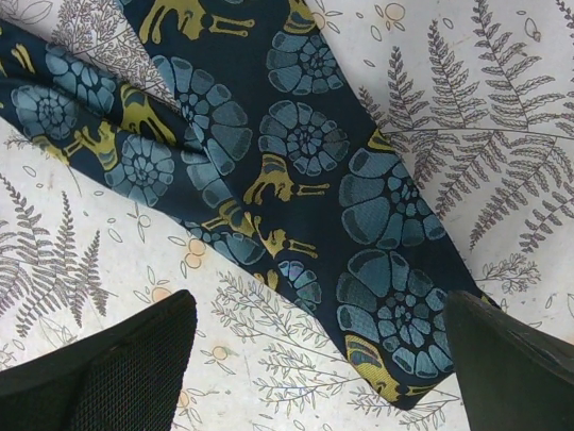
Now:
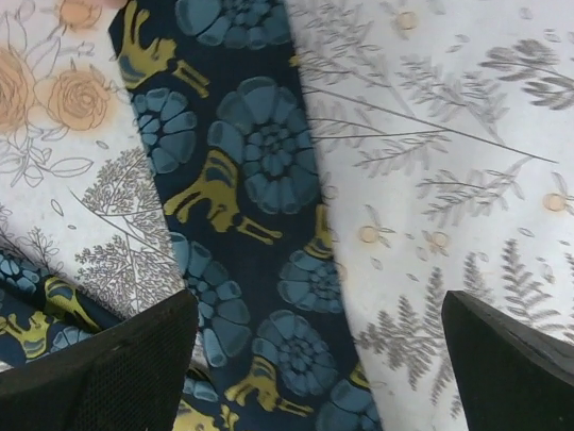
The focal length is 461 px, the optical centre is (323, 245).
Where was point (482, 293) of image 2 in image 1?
[450, 69]
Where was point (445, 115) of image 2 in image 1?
out of view
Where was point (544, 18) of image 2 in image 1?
out of view
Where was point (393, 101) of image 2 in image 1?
out of view
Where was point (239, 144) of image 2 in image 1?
out of view
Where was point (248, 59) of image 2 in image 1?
out of view
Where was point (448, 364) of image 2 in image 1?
[423, 160]
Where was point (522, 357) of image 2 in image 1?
on the gripper
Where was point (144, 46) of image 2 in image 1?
out of view
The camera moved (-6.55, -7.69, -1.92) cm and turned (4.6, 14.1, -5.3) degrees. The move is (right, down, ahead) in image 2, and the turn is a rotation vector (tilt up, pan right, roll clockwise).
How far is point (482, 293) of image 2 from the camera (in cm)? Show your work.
Match in image 1: (450, 69)
Lens distortion: small
Corrected for the turn = (450, 69) rotated by (-4.6, -14.1, 5.3) degrees = (345, 123)
Parallax in y = 123 − 293 = -170 px
Pixels from centre = 123 − 245 = -122 px
Depth = (focal length × move down − pixels from centre × move ahead) ÷ parallax = (461 × (-7.69) − (-122) × (-1.92)) ÷ (-170) = (-3545.09 − 234.24) ÷ (-170) = -3779.33 ÷ (-170) = 22.2 cm
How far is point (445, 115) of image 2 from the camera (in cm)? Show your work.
Match in image 1: out of view, so can't triangulate
Depth ≈ 20.9 cm
